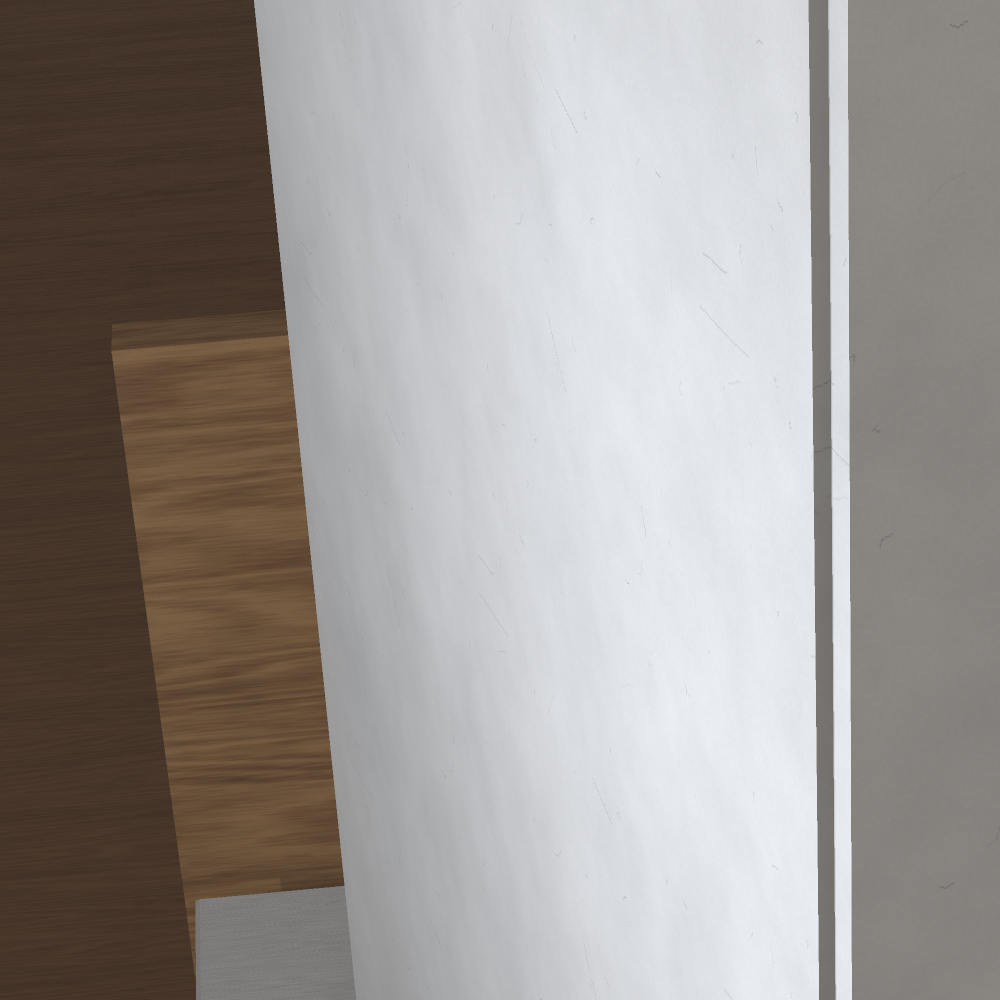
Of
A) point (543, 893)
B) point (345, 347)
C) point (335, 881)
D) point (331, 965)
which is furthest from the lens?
point (335, 881)

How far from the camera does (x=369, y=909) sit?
122.6 centimetres

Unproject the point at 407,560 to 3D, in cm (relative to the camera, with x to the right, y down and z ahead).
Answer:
(-2.7, 1.7, 103.4)

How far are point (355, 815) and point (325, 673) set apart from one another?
0.162ft

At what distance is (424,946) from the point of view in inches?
44.83

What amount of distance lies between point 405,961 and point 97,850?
5.264ft

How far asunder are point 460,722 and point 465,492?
0.095m

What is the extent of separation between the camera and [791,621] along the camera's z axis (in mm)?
684

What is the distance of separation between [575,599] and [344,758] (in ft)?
1.235

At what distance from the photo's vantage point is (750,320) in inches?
26.33

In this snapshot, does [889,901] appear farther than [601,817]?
No

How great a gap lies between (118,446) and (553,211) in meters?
2.487

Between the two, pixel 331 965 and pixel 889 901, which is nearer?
pixel 889 901

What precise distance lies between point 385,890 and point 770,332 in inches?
22.03

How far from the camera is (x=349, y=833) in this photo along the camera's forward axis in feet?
4.047

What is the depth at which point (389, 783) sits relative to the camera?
3.734 feet

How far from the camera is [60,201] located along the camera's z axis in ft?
12.012

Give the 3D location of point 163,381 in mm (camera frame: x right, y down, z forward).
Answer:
(-126, -45, 1344)

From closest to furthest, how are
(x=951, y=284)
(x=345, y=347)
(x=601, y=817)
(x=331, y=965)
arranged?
(x=951, y=284) → (x=601, y=817) → (x=345, y=347) → (x=331, y=965)

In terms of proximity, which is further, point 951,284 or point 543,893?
point 543,893

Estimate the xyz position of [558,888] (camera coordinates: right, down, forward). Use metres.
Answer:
(0.015, 0.101, 0.931)

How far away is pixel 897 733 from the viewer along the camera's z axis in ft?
2.223

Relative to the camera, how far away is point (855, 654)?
0.664 meters
